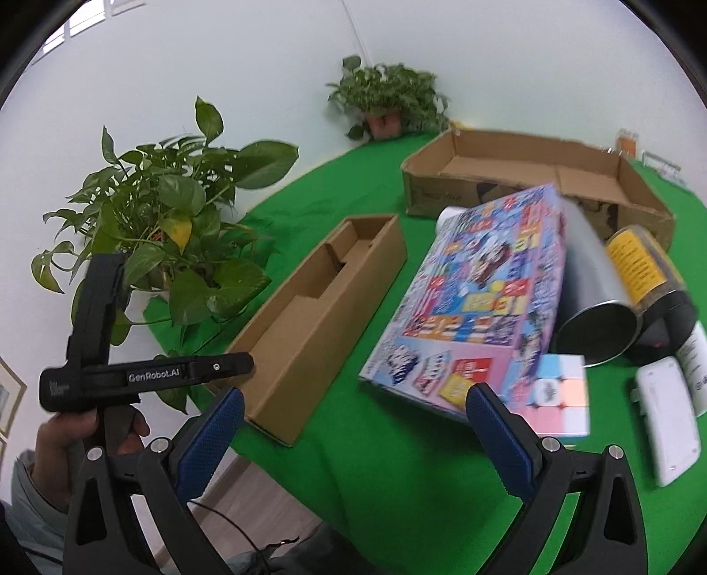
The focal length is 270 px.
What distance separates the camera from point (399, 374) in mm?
194

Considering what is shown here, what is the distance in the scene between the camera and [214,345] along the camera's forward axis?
15.12 inches

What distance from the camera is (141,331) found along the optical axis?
596 mm

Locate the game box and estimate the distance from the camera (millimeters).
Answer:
(477, 292), 186 millimeters

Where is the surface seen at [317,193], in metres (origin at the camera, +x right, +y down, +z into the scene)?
(-0.108, -0.324, 0.729)

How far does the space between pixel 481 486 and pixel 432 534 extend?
0.178ft

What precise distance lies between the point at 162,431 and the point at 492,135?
4.479ft

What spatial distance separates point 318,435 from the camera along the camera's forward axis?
0.826 ft

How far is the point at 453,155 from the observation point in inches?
23.87

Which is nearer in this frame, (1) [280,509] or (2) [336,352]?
(2) [336,352]

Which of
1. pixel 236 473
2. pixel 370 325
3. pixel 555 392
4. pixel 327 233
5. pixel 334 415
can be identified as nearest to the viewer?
pixel 555 392

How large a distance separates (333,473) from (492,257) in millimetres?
232

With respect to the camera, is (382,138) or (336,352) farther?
(382,138)

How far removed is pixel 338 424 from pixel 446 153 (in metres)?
0.646

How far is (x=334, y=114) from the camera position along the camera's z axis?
0.878m

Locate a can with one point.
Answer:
[591,283]

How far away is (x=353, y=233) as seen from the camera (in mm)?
399

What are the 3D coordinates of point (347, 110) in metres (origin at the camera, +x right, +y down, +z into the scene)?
(-0.034, -0.816, 0.918)

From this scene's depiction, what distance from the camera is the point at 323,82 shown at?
77.3cm

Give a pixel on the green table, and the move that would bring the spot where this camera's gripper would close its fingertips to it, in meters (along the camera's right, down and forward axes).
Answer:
(397, 465), offset (0.036, 0.102, 0.080)
